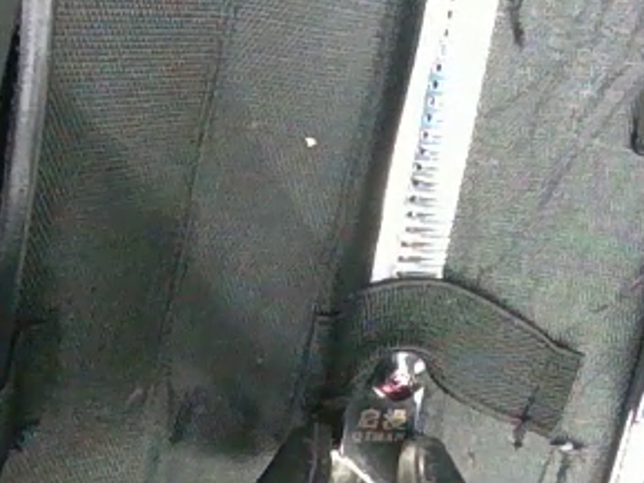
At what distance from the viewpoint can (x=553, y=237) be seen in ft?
0.459

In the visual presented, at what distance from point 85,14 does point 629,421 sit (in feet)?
0.334

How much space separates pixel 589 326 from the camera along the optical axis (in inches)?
5.78

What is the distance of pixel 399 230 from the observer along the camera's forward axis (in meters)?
0.132

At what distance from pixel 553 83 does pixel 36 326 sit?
7.7 cm

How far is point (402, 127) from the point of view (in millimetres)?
127

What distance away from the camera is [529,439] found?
15.2cm

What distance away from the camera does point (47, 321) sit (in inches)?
5.13

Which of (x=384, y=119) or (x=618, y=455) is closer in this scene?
(x=384, y=119)

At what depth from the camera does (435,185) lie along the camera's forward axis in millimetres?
131

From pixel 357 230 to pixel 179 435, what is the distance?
41 mm

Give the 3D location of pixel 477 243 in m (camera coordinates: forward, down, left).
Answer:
(0.137, 0.001, -0.022)

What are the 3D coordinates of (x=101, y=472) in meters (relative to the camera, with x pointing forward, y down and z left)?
(0.143, 0.035, 0.033)

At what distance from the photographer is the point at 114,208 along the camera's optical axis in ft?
0.414

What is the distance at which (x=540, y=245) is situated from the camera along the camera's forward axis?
0.140 metres

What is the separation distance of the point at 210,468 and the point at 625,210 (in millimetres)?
74

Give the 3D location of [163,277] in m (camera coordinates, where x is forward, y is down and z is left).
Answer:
(0.132, 0.005, 0.021)

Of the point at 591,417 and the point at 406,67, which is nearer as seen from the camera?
the point at 406,67

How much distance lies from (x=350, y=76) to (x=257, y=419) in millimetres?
53
